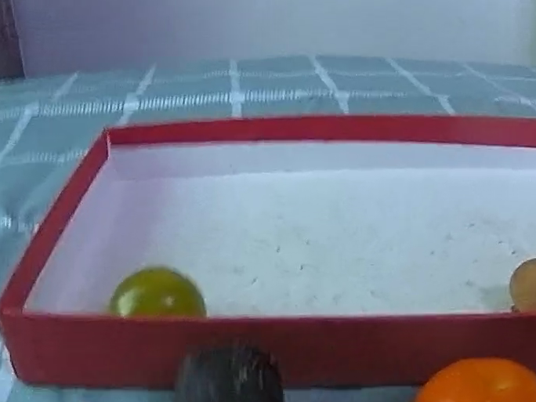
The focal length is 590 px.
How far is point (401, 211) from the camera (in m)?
0.29
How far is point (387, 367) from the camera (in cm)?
18.0
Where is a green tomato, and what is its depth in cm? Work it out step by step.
Location: (152, 291)
Endpoints: (113, 292), (199, 291)
Size in pixels = sqrt((199 - 113)**2 + (292 - 291)**2) = 86 px
Real size ~ 2.9 cm
Depth = focal length * real size / size in pixels = 590 * 2.9 / 86 = 19.9 cm
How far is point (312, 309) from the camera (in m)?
0.23
